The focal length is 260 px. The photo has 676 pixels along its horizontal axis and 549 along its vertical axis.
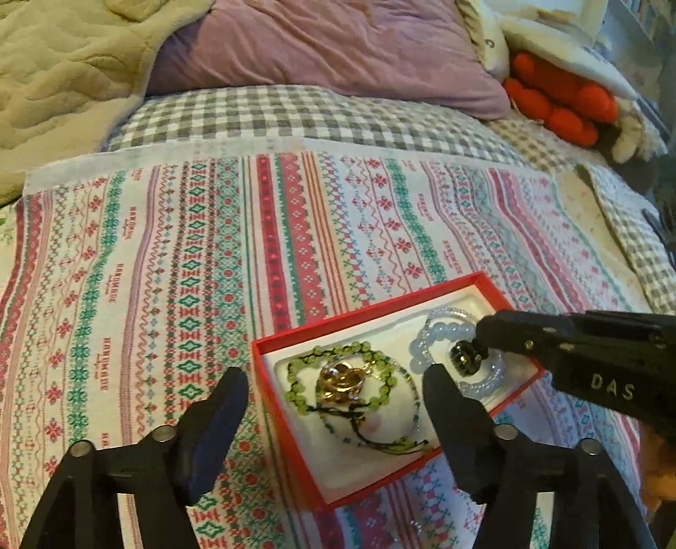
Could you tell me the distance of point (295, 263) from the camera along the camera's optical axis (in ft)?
0.80

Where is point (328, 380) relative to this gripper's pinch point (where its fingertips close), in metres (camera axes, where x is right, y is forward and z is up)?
(-0.005, 0.029, -0.021)

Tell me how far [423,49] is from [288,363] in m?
0.64

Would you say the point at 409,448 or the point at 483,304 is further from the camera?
the point at 483,304

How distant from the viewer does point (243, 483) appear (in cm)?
14.6

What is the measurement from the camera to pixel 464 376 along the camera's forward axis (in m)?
0.18

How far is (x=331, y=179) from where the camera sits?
29.8cm

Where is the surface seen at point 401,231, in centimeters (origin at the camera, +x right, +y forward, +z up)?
(6.4, 29.3, 4.9)

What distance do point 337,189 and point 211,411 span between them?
0.26m

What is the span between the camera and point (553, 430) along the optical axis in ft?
0.61

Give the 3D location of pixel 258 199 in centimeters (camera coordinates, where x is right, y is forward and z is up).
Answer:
(-7.4, 26.8, 7.6)

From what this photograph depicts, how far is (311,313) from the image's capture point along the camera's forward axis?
0.22 m

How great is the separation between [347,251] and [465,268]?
0.392 feet

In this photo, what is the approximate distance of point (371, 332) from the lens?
0.604 feet

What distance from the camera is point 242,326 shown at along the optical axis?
0.21m

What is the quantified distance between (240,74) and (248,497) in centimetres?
54.2

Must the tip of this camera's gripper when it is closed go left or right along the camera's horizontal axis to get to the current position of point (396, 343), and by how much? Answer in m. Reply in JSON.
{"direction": "right", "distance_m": 0.038}

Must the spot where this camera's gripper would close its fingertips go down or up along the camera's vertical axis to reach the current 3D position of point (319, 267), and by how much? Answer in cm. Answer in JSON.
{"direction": "up", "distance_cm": 4.5}

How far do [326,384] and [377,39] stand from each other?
0.58 metres

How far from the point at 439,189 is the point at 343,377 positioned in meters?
0.27

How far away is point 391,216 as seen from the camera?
301 millimetres

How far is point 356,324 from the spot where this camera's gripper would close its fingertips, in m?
0.06

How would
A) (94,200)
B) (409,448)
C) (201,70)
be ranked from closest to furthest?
(409,448), (94,200), (201,70)

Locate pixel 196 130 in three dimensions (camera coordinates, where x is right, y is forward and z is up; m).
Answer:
(-0.160, 0.283, 0.170)

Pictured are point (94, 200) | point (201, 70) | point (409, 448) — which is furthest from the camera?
point (201, 70)

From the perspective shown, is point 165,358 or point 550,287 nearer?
point 165,358
